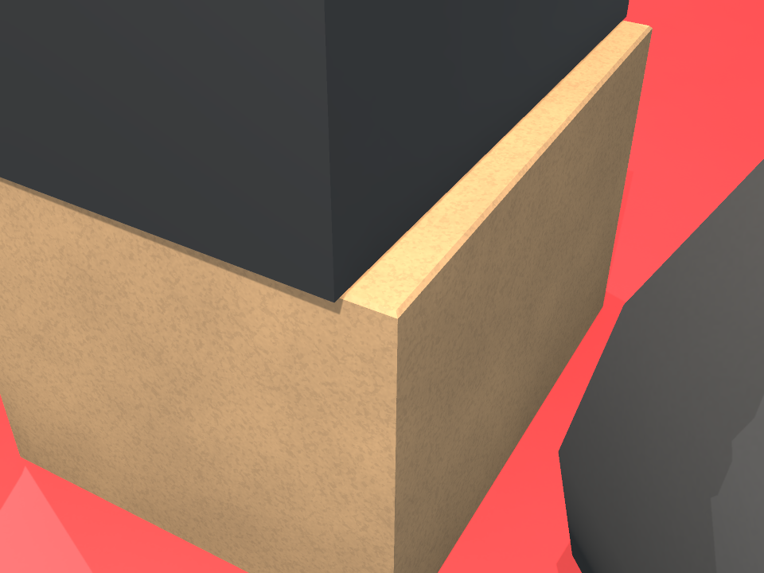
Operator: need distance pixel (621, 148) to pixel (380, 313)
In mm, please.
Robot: 127
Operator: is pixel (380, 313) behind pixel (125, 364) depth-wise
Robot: No
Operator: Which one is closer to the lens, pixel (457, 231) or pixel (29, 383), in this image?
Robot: pixel (457, 231)
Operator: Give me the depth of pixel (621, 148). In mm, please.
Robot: 256
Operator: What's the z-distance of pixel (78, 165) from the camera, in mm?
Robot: 169
